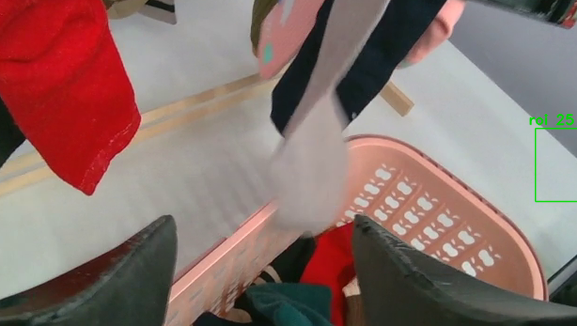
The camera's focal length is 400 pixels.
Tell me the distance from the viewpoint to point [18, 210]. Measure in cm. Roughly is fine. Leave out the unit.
41

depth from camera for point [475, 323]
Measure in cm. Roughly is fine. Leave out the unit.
6

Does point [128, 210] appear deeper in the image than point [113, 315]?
Yes

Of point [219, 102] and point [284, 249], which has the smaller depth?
point [284, 249]

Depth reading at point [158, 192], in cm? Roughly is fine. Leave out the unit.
47

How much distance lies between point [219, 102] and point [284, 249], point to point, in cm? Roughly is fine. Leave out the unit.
25

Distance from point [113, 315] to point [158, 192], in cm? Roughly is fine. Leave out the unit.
40

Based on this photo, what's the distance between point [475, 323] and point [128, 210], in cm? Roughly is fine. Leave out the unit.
44

